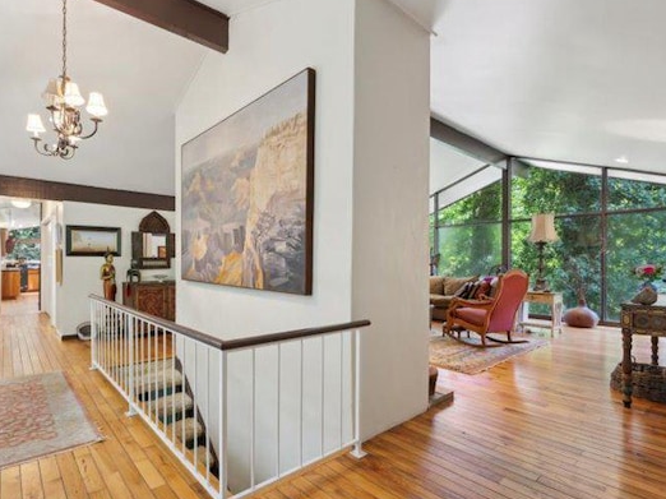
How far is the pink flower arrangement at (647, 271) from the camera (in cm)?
335.7
